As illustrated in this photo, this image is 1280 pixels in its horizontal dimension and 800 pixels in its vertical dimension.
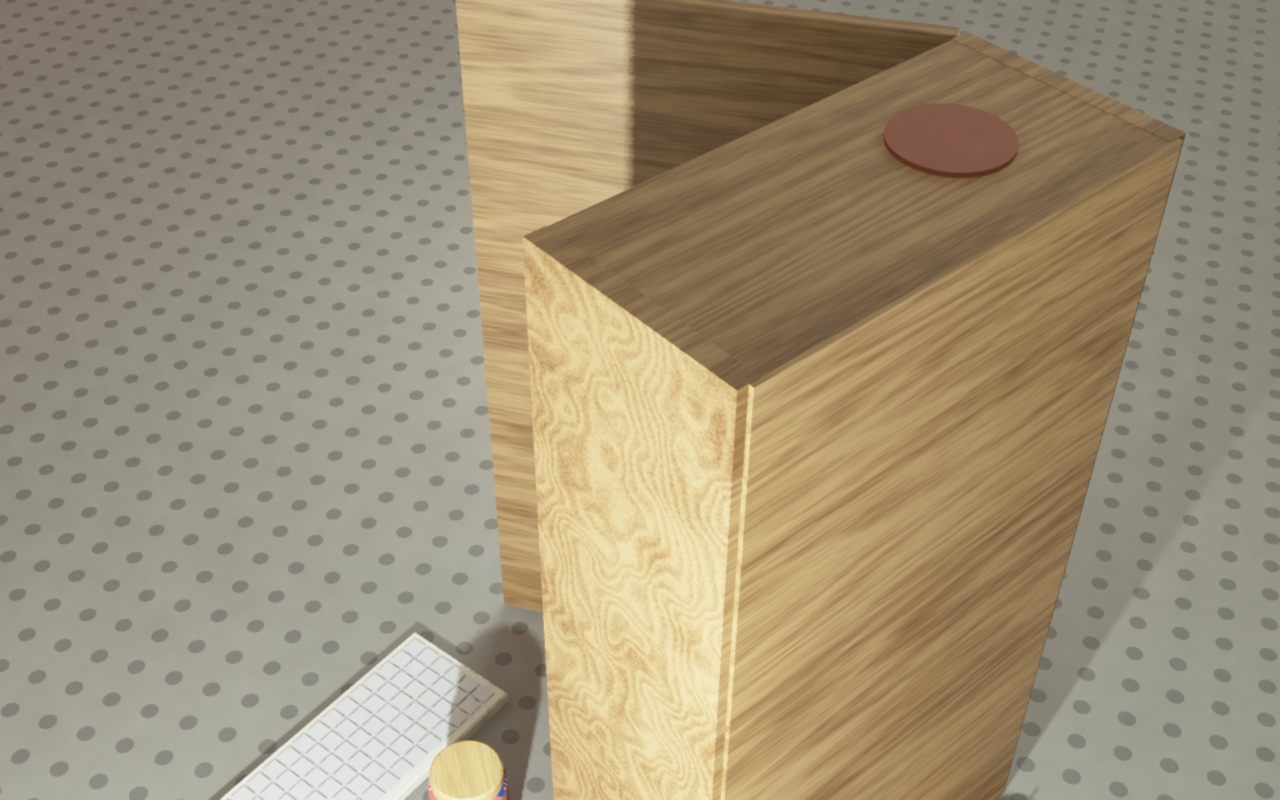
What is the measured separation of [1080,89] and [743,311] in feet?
1.13

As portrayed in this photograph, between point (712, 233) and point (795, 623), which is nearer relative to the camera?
point (712, 233)

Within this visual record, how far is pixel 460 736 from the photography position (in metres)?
1.47

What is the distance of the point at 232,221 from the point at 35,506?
0.59 m

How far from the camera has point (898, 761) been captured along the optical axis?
3.944ft

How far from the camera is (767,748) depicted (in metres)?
1.02

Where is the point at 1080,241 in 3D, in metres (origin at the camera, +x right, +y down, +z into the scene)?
(0.276, -0.099, 0.945)

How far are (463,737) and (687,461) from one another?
71.9 centimetres

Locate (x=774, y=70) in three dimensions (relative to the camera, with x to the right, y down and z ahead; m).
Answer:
(0.101, -0.247, 1.130)

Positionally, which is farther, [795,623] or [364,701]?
[364,701]

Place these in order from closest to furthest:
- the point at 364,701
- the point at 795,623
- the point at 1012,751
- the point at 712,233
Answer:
the point at 712,233, the point at 795,623, the point at 1012,751, the point at 364,701

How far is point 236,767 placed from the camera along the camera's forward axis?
145.6cm

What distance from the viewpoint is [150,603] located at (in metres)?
1.61

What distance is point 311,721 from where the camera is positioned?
1481 mm

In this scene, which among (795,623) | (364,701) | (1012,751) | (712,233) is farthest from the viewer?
(364,701)

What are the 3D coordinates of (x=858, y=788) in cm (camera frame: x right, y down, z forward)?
(17.0, 30.3, 117.4)

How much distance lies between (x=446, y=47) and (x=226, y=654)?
4.360 ft

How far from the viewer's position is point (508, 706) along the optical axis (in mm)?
1513

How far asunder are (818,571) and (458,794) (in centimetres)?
50.8

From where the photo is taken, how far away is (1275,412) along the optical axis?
6.100ft

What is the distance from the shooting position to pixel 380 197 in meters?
2.21

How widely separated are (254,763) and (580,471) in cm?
67.9

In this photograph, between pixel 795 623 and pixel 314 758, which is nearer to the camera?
pixel 795 623
